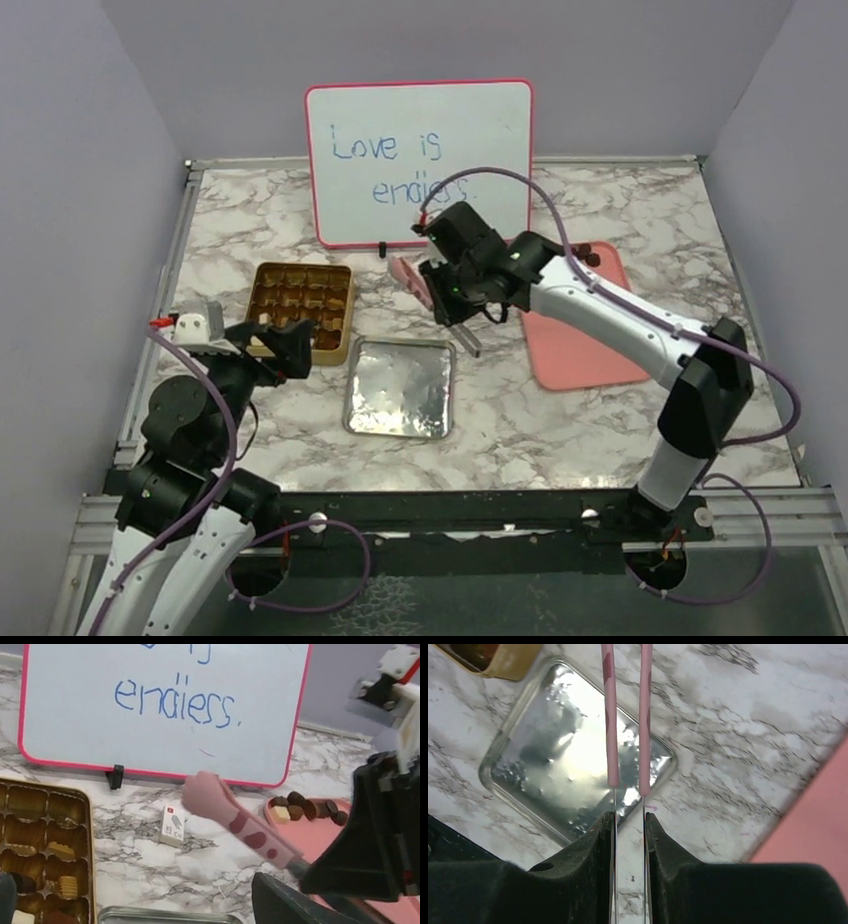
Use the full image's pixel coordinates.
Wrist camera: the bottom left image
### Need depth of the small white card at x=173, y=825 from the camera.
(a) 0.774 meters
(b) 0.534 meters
(b)

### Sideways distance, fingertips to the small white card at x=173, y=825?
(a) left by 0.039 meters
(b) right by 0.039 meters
(b)

